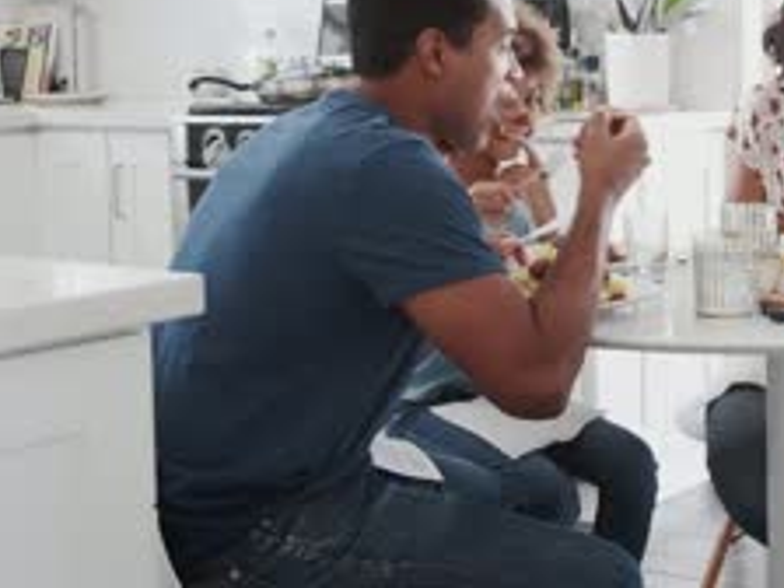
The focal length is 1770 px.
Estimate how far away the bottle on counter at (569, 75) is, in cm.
447.3
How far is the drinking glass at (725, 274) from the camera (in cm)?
229.3
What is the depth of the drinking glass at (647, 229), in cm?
269.5
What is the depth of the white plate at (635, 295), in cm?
238.5
